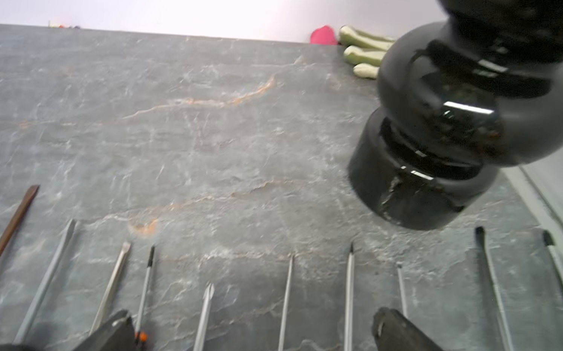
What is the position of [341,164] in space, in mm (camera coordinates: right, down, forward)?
(52, -9, 238)

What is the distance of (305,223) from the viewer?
0.195m

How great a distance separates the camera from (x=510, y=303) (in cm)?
17.8

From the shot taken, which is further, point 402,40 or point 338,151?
point 338,151

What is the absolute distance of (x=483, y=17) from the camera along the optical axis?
12.3cm

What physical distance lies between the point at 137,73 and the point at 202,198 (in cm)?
19.9

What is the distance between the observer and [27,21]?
356mm

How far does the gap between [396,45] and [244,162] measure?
5.32 inches

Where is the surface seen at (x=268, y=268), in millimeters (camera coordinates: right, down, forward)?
(-10, 59, 169)

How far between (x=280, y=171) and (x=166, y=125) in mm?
123

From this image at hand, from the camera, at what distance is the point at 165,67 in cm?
30.9

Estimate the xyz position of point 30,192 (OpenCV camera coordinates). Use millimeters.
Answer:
(-197, 13, 177)

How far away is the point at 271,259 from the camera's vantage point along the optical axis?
6.82 inches

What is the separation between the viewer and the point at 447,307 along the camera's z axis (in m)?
0.170

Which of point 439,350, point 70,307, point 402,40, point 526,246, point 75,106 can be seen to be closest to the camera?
point 439,350

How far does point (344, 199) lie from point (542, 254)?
14.3 cm

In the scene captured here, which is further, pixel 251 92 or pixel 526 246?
pixel 251 92

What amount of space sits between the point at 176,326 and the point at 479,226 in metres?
0.230

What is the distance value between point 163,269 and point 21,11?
46.6cm

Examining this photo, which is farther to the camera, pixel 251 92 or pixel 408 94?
pixel 251 92

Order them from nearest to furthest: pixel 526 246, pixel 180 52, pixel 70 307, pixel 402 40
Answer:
pixel 70 307, pixel 402 40, pixel 526 246, pixel 180 52

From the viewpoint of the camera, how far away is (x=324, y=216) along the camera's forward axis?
0.660 feet

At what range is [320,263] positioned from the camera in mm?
177
